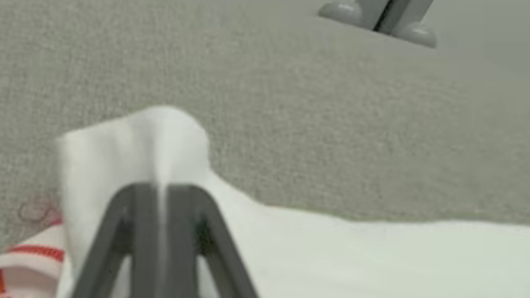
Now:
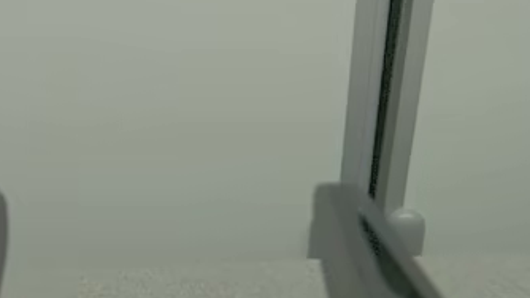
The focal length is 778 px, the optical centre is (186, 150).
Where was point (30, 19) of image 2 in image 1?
out of view
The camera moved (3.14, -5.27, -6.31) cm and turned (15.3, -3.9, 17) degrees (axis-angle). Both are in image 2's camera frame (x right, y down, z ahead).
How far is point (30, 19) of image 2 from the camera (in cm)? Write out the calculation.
Match in image 1: out of view, so can't triangulate
Depth ≈ 69.4 cm
